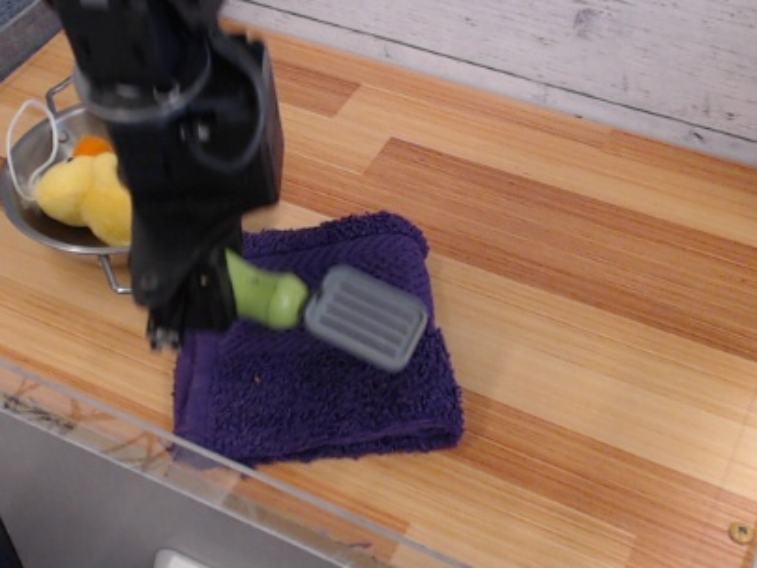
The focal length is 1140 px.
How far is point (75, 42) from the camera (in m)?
0.312
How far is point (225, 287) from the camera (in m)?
0.375
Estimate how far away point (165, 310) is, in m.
0.344
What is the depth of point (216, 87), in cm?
32.3
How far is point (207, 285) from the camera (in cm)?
36.5
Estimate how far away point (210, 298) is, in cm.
37.1
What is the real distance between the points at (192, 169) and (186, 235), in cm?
2.0
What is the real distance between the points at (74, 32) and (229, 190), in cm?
6.9
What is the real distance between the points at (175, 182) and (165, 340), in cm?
4.9
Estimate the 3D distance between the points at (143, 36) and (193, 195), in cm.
6.5
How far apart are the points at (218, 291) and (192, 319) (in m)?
0.033
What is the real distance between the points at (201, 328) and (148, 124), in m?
0.097
